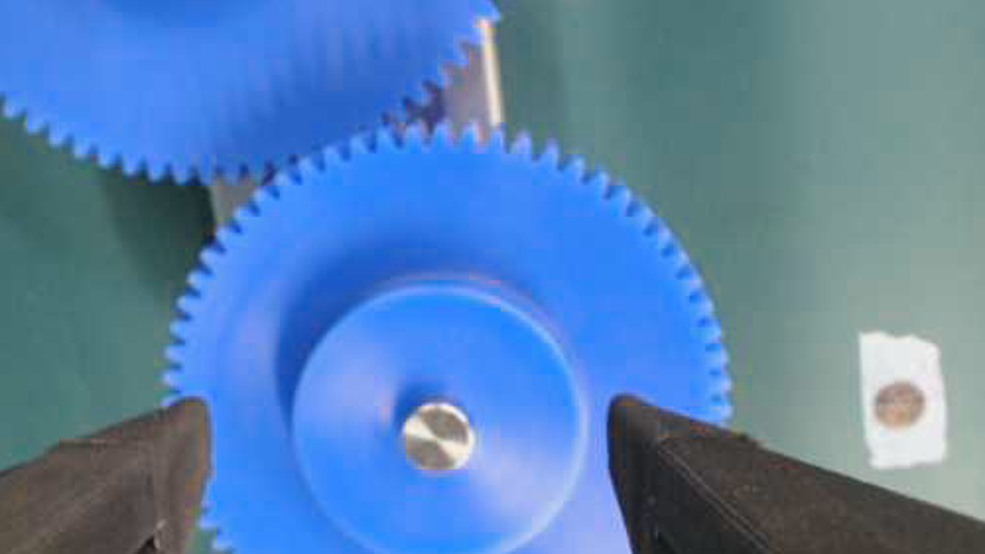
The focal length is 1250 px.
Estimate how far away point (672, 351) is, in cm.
22.3
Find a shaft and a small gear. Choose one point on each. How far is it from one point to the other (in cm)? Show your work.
Shaft: at (440, 436), depth ≈ 21.8 cm
Small gear: at (446, 397), depth ≈ 21.9 cm
Difference across the image ≈ 0.7 cm
Depth difference = 21.9 - 21.8 = 0.1 cm
Distance = √(difference across the image² + depth difference²) = √(0.7² + 0.1²) = 0.7 cm
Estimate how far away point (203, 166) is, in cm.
23.9
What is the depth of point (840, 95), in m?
0.28
